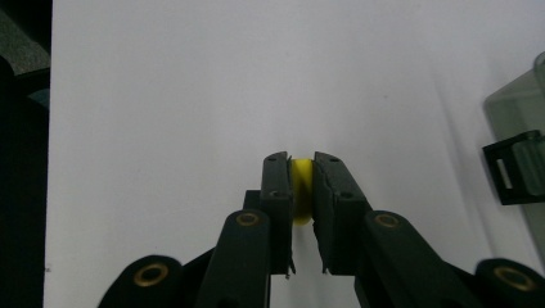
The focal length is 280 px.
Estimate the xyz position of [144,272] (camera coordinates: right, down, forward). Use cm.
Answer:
(-2.4, 2.3, 5.3)

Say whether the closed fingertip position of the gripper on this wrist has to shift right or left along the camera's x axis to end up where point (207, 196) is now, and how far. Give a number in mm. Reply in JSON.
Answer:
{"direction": "left", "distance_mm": 39}

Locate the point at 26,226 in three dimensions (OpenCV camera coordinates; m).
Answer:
(-0.127, 0.038, 0.143)

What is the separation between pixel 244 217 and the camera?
2.59 inches

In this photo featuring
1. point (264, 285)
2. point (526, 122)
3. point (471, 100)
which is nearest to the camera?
point (264, 285)

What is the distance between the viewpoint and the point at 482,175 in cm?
12.9

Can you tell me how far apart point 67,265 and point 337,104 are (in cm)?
14.9

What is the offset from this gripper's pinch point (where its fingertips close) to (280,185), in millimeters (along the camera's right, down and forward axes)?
(-6, 2, -37)

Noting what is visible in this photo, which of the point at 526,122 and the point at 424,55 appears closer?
the point at 526,122

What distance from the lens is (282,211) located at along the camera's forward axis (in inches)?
2.76

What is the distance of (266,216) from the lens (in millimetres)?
67

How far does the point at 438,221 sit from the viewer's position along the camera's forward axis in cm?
12.5

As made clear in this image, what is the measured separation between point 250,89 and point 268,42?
29mm

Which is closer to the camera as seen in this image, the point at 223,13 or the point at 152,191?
the point at 152,191

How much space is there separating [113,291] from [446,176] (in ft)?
0.450

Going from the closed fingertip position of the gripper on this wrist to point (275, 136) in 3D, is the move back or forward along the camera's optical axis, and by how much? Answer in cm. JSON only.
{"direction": "forward", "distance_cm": 2.6}

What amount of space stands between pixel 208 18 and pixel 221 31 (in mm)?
12

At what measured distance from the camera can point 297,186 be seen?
90 mm

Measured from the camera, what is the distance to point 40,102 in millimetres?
259

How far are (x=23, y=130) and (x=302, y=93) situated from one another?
169mm

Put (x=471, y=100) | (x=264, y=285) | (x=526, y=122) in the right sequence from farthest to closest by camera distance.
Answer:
(x=471, y=100)
(x=526, y=122)
(x=264, y=285)

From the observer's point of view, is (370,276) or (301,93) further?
(301,93)

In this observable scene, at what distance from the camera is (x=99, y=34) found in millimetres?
157

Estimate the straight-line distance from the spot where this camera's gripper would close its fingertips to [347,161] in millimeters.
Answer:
35

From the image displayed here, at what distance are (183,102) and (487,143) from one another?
15.2cm

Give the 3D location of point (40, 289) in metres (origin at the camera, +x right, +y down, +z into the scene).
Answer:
(-0.111, 0.065, 0.134)

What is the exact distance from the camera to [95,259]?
127mm
